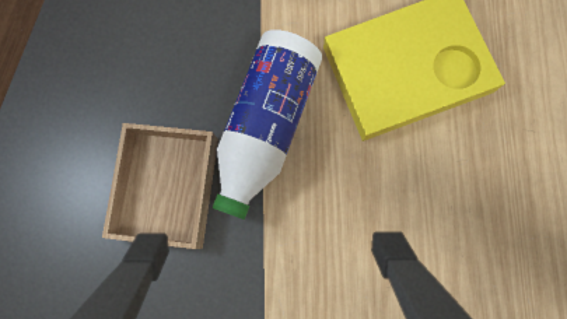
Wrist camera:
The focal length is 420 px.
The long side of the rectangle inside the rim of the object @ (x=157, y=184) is 9.7 centimetres.
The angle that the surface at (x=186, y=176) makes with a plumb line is 90°.
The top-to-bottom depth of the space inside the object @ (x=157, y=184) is 2.4 centimetres.
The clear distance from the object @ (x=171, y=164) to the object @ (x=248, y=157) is 0.8 centimetres.
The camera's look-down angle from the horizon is 79°.
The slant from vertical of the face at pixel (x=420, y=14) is 90°.
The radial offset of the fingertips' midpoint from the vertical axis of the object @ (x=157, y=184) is 12.7 centimetres.
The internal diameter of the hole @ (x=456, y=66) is 4.3 centimetres.
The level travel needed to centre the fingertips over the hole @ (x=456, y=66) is 22.1 centimetres.
